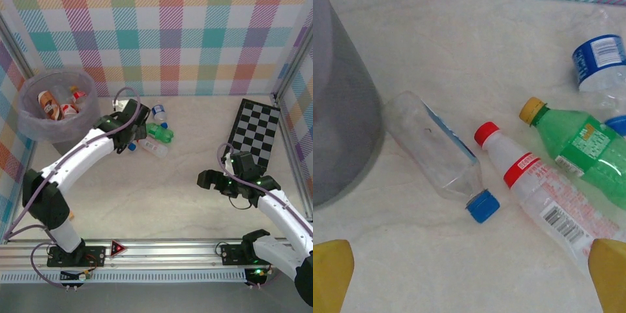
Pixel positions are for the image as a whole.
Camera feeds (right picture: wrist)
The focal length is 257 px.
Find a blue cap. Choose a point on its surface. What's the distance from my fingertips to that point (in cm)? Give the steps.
Where the fingertips would meet: pixel (470, 253), depth: about 9.3 cm
Blue cap: pixel (483, 206), depth: about 25.5 cm
Ahead = object depth - fingertip depth = 25.5 - 9.3 = 16.2 cm
Right of the fingertips: about 1.4 cm
Down from the fingertips: about 1.4 cm
Total distance = sqrt(ahead^2 + right^2 + down^2) = sqrt(16.2^2 + 1.4^2 + 1.4^2) = 16.3 cm
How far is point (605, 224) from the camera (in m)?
0.229
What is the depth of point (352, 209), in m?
0.300
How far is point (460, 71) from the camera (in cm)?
35.1
